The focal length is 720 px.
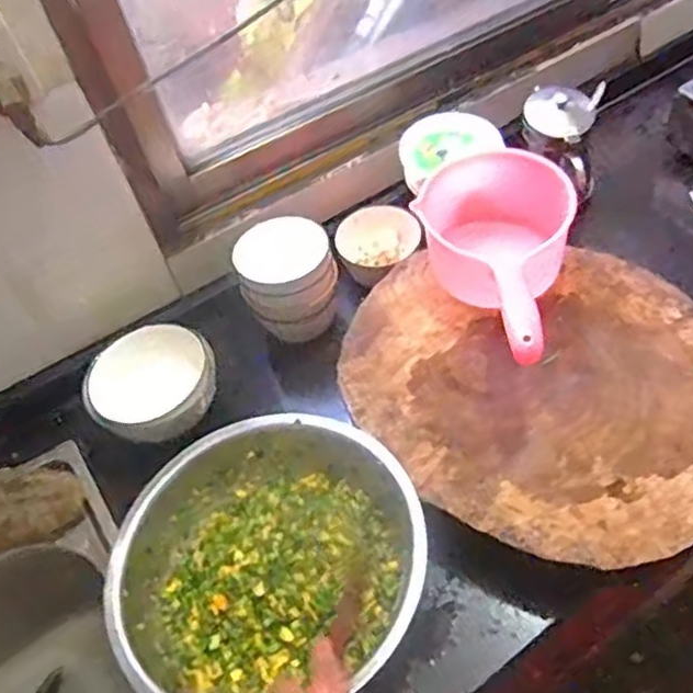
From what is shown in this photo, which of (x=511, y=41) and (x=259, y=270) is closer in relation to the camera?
(x=259, y=270)

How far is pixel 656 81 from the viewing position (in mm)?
969

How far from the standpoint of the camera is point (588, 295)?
0.76 meters

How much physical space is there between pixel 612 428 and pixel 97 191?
58.8 centimetres

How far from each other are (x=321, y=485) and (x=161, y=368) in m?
0.22

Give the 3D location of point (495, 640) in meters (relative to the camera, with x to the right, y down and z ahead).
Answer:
(0.138, 0.268, 0.654)

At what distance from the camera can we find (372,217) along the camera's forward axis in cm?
91.3

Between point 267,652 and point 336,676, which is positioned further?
point 267,652

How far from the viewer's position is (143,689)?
610 mm

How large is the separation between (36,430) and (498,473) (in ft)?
1.75

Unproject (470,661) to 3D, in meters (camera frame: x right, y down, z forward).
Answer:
(0.114, 0.283, 0.647)

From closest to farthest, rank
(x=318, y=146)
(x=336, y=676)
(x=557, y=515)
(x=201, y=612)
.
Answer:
(x=336, y=676) → (x=557, y=515) → (x=201, y=612) → (x=318, y=146)

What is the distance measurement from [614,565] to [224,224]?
1.882 ft

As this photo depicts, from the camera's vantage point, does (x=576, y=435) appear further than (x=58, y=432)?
No

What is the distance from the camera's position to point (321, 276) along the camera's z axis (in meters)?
0.83

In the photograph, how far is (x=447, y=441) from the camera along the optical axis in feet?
2.26

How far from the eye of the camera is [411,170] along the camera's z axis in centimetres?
86.3

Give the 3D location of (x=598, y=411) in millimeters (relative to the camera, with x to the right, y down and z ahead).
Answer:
(245, 63, 674)

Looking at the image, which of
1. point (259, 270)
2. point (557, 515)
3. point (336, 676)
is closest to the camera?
point (336, 676)

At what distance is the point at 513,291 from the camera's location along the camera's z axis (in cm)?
64.2

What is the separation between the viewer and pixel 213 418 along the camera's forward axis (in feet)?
2.73

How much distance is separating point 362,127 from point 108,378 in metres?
0.44

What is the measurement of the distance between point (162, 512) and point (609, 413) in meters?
0.45
